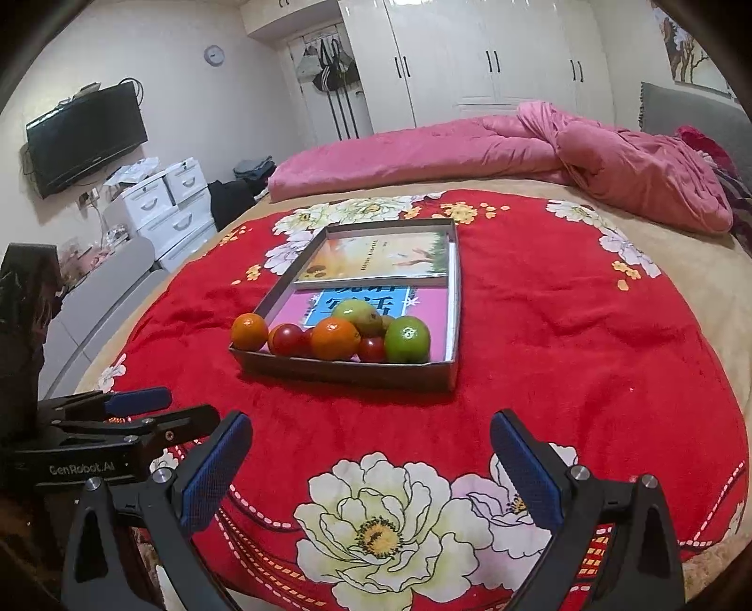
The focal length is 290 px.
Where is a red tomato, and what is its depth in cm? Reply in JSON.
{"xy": [285, 338], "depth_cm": 25.0}
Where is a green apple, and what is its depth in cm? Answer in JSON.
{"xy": [408, 336], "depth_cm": 22.9}
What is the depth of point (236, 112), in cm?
182.7
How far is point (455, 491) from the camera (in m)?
0.16
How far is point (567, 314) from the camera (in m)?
0.25
